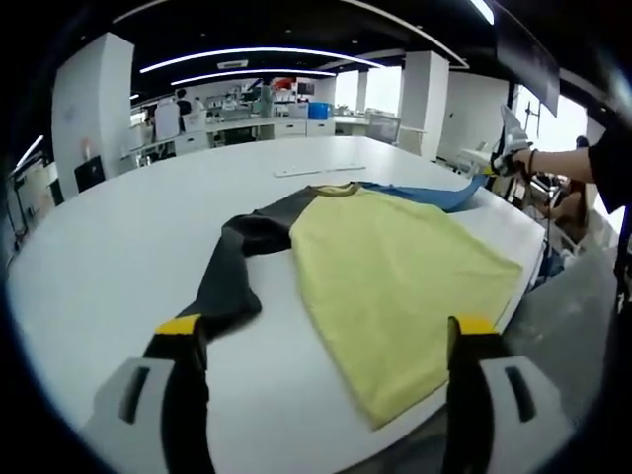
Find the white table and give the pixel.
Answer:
[118, 237]

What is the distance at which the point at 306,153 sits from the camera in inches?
30.89

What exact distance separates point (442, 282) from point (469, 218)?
0.913 feet

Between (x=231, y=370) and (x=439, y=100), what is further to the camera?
(x=439, y=100)

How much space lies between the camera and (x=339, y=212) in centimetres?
38.5

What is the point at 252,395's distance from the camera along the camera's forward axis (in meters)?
0.131

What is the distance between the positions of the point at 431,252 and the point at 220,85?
7344 mm

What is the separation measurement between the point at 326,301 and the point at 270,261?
0.101 metres

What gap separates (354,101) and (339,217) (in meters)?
7.169

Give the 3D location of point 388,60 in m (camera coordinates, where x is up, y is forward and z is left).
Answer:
(4.935, 4.283, -1.839)

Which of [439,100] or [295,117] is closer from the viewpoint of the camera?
[295,117]

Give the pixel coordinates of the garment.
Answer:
(395, 286)

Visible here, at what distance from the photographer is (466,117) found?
363.9 centimetres

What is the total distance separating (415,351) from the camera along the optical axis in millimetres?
171

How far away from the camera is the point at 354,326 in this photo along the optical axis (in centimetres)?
19.9

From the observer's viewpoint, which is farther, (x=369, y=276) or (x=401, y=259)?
(x=401, y=259)

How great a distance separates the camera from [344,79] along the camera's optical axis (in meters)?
5.930

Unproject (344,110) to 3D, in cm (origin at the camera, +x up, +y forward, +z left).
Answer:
(333.5, 500.1, -53.0)

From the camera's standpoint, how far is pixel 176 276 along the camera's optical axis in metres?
0.233
